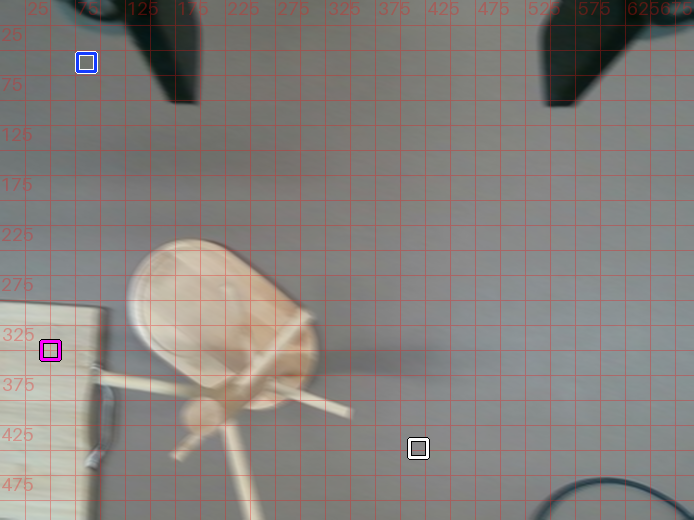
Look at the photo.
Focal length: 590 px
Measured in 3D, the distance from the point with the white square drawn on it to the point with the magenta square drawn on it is 0.417 m.
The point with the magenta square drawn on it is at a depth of 0.629 m.
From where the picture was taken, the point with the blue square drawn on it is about 0.665 m away.
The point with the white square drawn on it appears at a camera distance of 0.623 m.
